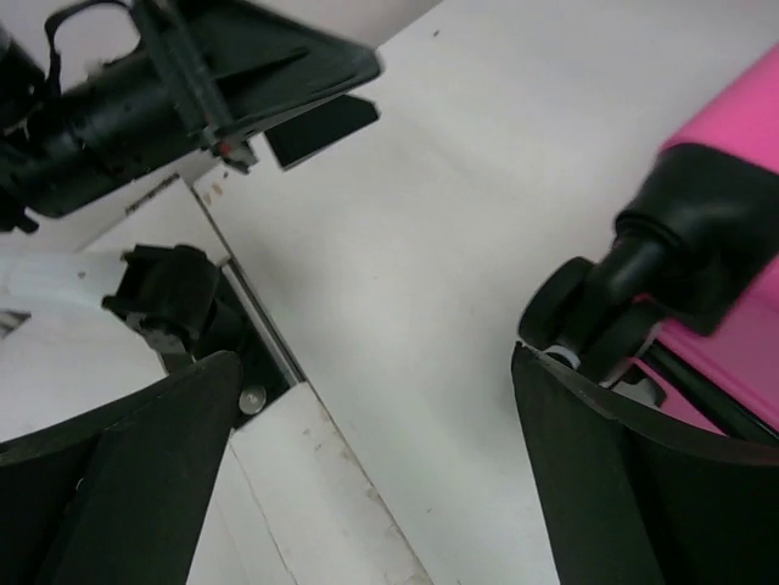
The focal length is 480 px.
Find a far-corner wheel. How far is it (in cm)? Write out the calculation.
Position in the image: (544, 313)
Edge pixels: (537, 291), (568, 307)
Size in pixels = √((568 - 537)² + (307 - 291)²) = 35 px
Physical size ≈ 1.6 cm
Depth = focal length × physical size / size in pixels = 480 × 1.6 / 35 = 21.9 cm
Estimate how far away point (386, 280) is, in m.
0.506
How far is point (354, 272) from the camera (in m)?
0.524
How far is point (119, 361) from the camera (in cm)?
56.4
